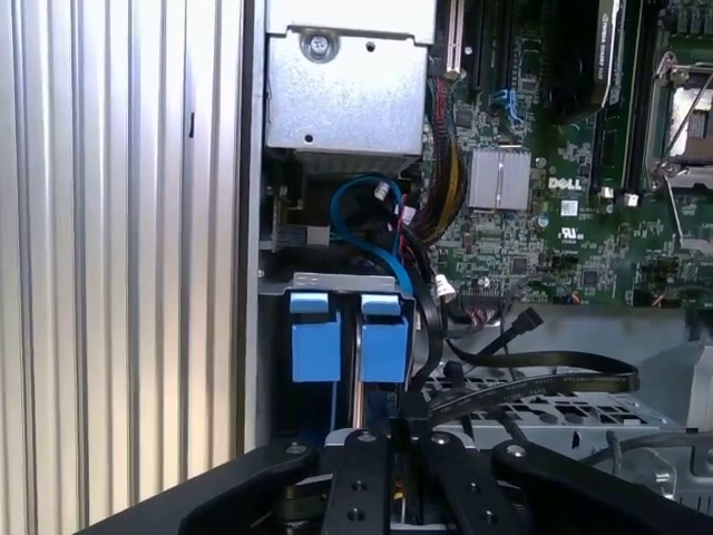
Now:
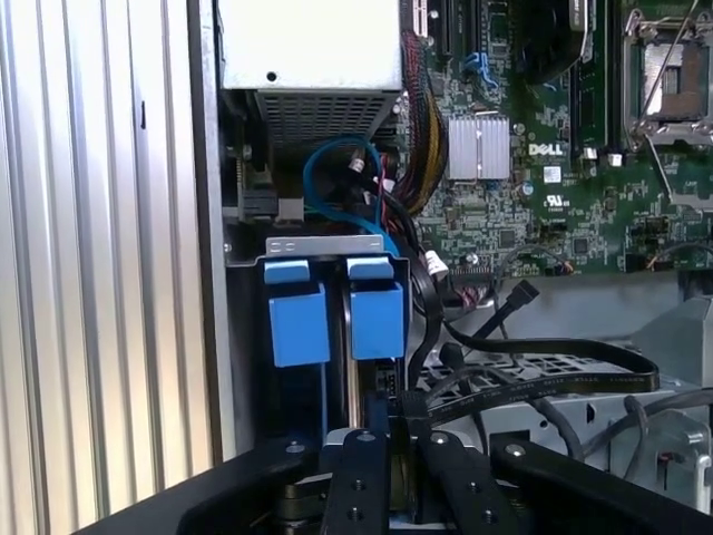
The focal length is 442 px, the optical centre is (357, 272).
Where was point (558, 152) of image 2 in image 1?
[577, 186]
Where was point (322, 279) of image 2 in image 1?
[339, 307]
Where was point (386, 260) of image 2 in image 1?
[395, 299]
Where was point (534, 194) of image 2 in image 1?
[549, 226]
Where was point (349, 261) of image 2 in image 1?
[363, 297]
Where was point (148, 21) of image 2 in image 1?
[202, 40]
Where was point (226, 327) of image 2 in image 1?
[255, 348]
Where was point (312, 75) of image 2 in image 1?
[344, 138]
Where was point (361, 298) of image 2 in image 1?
[371, 330]
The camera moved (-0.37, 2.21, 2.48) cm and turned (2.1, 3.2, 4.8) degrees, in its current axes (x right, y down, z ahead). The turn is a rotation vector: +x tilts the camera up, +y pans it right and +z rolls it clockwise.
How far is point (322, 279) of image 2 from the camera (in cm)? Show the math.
Match in image 1: (339, 307)
Lens distortion: small
Corrected for the turn = (339, 307) rotated by (-2.1, -3.2, -4.8) degrees = (318, 326)
Shift in y = 326 - 279 = 47 px
Pixels from centre = 326 - 272 = 54 px
Depth = (focal length * move down - pixels from centre * move ahead) / shift = (442 * 2.21 - 54 * 2.48) / 47 = (976.82 - 133.92) / 47 = 842.9 / 47 = 17.9 cm
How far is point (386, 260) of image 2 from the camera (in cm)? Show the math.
Match in image 1: (395, 299)
Lens distortion: small
Corrected for the turn = (395, 299) rotated by (-2.1, -3.2, -4.8) degrees = (373, 313)
Shift in y = 313 - 260 = 53 px
Pixels from centre = 313 - 272 = 41 px
Depth = (focal length * move down - pixels from centre * move ahead) / shift = (442 * 2.21 - 41 * 2.48) / 53 = (976.82 - 101.68) / 53 = 875.14 / 53 = 16.5 cm
